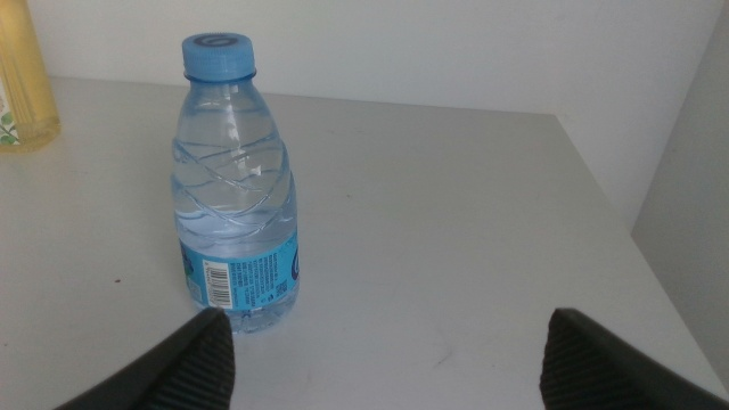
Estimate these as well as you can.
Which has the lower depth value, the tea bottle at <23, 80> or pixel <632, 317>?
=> pixel <632, 317>
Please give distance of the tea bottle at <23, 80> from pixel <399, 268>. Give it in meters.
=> 0.372
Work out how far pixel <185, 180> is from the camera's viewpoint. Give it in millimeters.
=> 252
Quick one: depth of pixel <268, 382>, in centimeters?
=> 26.9
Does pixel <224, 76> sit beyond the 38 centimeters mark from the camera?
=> No
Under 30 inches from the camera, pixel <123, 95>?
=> Yes
